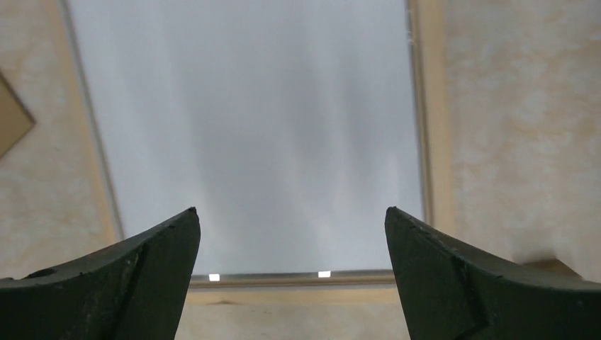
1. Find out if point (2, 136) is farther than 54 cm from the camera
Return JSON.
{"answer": false}
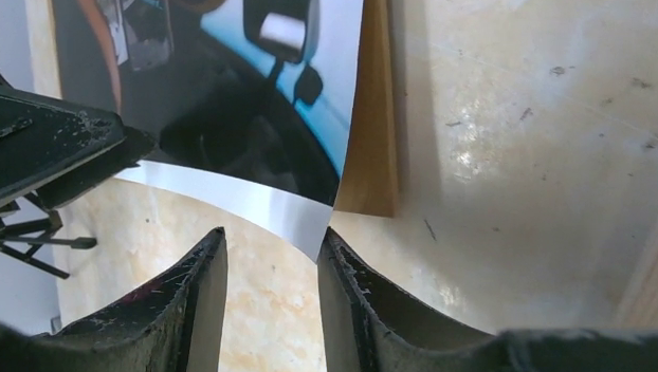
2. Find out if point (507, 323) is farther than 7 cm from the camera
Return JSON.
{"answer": true}
